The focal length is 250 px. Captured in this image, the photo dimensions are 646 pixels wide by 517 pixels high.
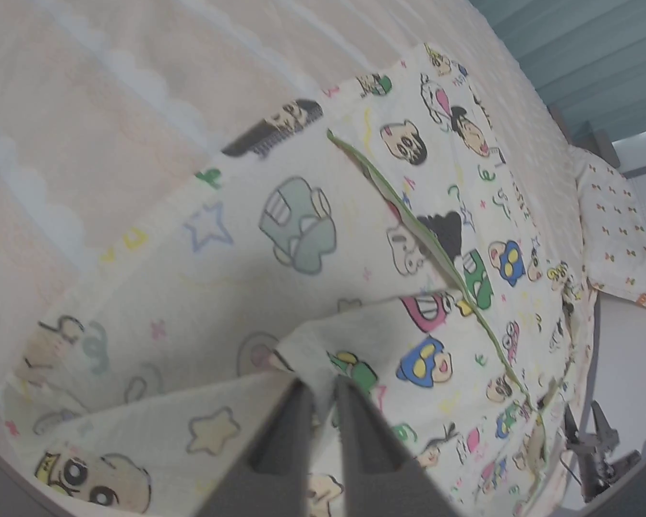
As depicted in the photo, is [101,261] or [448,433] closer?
[101,261]

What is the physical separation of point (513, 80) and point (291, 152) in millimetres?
772

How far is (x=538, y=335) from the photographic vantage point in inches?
9.86

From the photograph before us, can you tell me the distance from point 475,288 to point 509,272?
3.38 inches

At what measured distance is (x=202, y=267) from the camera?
0.10 m

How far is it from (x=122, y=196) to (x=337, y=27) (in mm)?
219

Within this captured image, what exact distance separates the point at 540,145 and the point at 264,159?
0.69 m

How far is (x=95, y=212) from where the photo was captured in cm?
8.2

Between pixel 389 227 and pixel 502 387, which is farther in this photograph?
pixel 502 387

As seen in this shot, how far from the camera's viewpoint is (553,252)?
340 millimetres

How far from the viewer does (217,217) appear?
0.10 metres

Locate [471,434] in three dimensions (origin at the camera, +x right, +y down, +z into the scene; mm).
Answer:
(131, 158, 173)

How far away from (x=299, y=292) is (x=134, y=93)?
13.5 cm

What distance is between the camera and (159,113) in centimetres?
9.8

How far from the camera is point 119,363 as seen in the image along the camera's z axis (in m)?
0.08

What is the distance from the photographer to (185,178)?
10.2 centimetres

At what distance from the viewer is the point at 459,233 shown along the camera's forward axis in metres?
0.17

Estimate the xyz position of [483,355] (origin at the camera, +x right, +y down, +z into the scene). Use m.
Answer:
(0.140, 0.086, 0.187)

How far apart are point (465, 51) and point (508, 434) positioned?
0.57 m

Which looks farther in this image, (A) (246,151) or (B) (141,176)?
(A) (246,151)

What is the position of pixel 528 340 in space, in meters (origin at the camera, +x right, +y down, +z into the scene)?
(0.242, 0.099, 0.235)

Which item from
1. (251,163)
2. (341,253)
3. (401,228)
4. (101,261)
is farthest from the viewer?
(401,228)

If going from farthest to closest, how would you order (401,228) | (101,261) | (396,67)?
(396,67) > (401,228) > (101,261)
